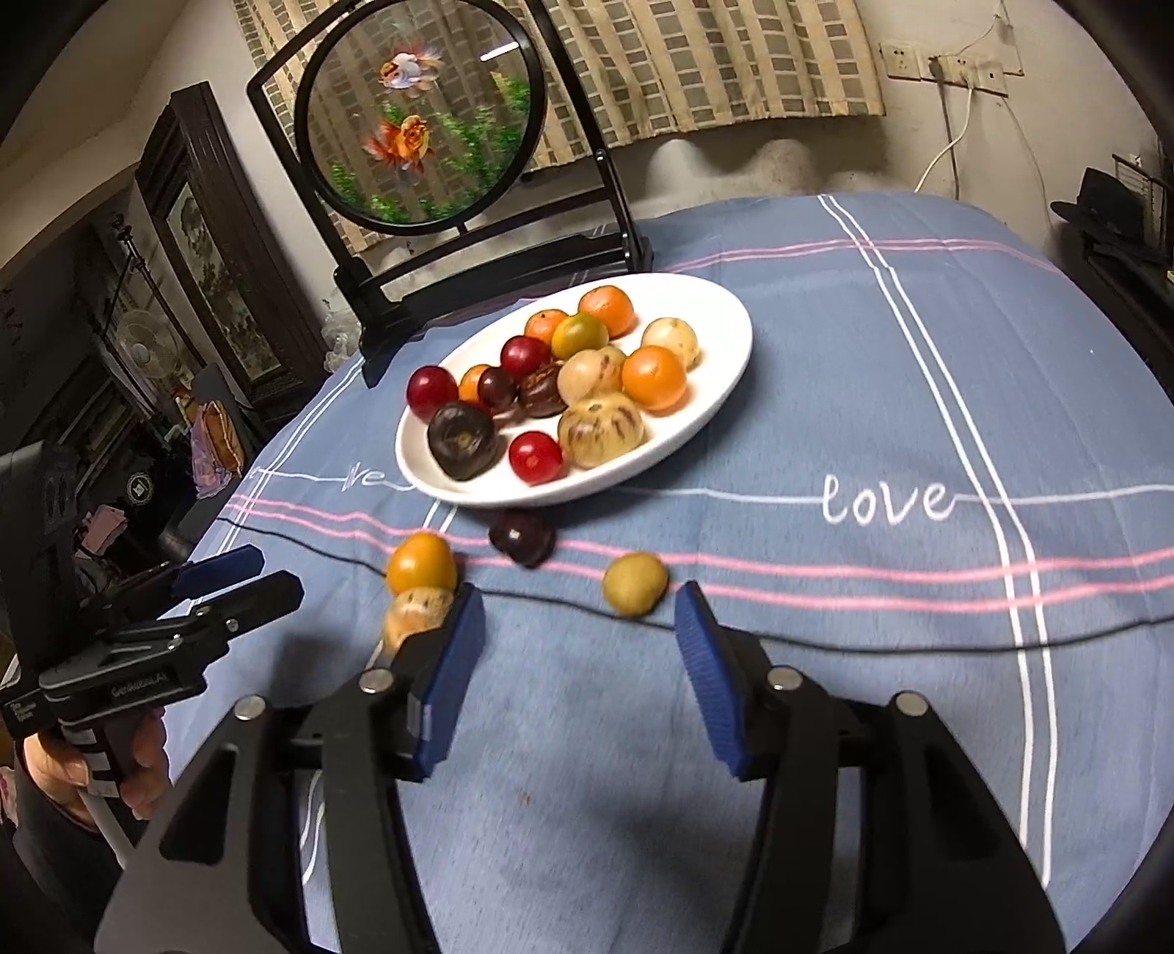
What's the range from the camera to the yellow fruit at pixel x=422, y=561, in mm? 216 mm
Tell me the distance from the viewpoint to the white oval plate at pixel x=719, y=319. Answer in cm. 28.6 cm
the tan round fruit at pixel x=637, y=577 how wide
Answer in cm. 2.8 cm
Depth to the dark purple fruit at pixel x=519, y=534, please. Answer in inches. 8.7 in
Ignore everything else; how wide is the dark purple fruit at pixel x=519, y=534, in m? 0.033 m
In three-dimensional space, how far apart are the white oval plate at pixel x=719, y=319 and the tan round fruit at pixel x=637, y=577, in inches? 7.7 in
